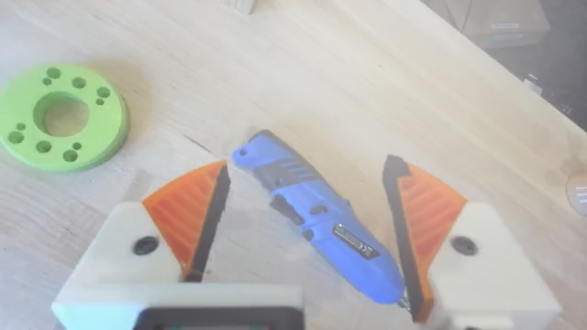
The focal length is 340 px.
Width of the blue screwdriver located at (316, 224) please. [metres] 0.052 meters.
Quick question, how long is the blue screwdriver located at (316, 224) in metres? 0.198 meters.
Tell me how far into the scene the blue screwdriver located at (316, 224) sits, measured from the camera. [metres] 0.302 meters.
